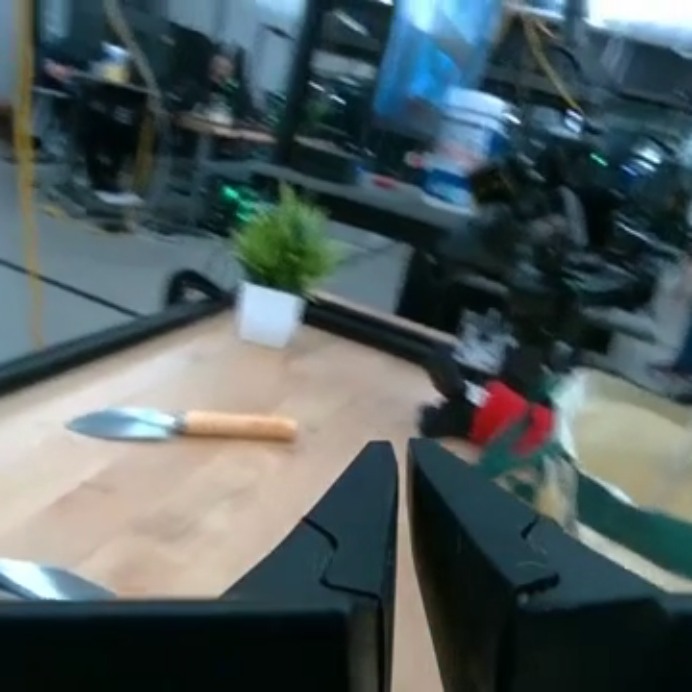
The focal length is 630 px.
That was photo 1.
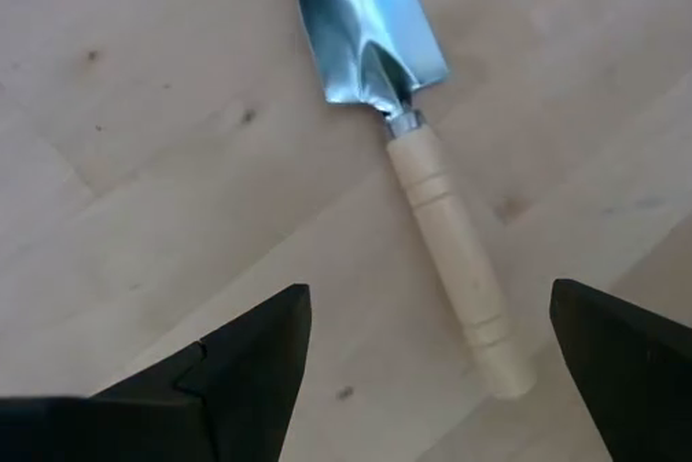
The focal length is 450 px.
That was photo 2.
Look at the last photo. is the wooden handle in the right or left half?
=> right
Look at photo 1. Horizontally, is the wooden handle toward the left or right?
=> left
